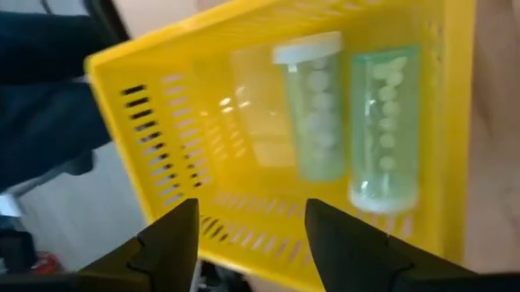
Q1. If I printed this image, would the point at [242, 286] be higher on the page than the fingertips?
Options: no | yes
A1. no

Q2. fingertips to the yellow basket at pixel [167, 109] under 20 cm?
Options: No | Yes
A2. Yes

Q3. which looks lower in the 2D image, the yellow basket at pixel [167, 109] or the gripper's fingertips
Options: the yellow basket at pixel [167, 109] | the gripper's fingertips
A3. the gripper's fingertips

